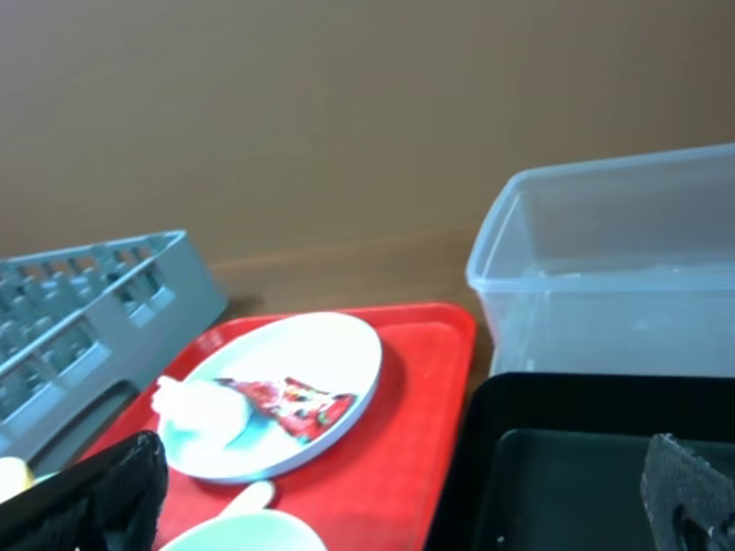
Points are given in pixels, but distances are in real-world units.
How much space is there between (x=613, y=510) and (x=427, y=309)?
0.23 meters

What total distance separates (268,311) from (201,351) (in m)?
0.08

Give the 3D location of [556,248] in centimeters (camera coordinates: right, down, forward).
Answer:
(16.7, -2.4, 42.7)

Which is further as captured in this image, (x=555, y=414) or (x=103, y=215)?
(x=103, y=215)

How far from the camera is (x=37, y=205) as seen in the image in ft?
2.65

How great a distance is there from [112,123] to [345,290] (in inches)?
16.16

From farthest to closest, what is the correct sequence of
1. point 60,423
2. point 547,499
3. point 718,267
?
point 60,423 > point 718,267 > point 547,499

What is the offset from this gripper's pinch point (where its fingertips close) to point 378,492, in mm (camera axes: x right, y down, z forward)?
(1, 97, 208)

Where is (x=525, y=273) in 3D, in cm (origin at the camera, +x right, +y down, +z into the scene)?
(13.5, -0.2, 41.2)

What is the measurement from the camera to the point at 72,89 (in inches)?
26.77

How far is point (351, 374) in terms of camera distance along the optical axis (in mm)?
404

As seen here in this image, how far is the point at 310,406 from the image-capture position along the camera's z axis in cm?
37.6

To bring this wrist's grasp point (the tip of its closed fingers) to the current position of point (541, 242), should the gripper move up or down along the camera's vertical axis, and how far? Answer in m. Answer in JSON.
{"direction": "up", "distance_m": 0.064}

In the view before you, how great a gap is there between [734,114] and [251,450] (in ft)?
1.82

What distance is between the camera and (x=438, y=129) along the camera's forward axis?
573mm

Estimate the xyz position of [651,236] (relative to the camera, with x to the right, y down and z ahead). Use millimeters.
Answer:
(231, -32, 386)

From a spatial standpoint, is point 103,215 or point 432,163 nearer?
point 432,163

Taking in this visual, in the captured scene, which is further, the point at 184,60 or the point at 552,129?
the point at 184,60

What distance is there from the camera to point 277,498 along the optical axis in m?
0.33

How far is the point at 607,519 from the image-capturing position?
24.1cm

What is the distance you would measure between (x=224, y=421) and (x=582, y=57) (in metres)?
0.48

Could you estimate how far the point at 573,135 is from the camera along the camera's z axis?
0.53 metres

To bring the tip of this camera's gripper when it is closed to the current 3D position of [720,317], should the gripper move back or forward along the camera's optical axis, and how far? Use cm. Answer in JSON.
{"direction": "forward", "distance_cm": 13.1}

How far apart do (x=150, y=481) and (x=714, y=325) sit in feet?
0.82

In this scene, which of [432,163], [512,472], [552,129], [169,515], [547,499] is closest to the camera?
[547,499]

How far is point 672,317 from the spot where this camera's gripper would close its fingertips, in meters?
0.20

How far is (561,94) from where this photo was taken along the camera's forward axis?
517mm
